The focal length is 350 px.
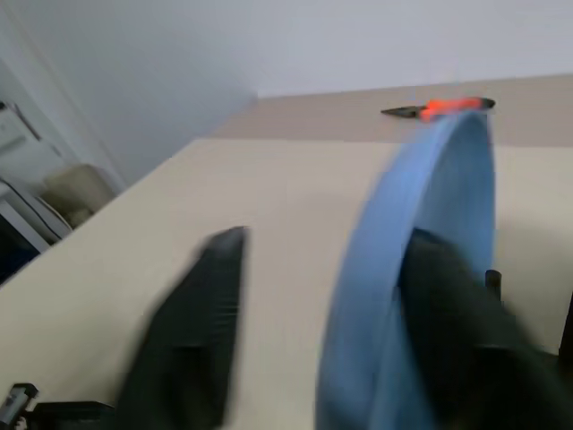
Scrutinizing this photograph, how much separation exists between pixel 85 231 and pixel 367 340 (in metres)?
0.646

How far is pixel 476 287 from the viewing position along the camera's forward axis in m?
0.068

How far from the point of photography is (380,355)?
0.072 metres

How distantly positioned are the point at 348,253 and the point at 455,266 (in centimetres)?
2.3

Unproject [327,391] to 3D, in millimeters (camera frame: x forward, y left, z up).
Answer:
(76, -10, -38)

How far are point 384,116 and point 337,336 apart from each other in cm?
50.7

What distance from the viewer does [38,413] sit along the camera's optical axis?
0.641ft

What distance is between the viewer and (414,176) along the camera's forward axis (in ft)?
0.285

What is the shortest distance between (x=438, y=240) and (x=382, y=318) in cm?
2.4

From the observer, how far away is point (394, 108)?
0.529 m

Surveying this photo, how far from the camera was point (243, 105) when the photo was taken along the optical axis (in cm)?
81.6

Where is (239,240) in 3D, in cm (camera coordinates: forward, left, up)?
(8.7, 1.0, -0.6)

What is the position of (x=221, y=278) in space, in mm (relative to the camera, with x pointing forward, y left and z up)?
(76, 13, -14)

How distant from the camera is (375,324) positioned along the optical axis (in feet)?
0.242

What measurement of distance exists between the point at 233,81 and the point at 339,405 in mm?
867

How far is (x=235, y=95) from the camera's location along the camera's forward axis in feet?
2.884

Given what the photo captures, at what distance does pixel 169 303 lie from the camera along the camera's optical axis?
0.232 ft
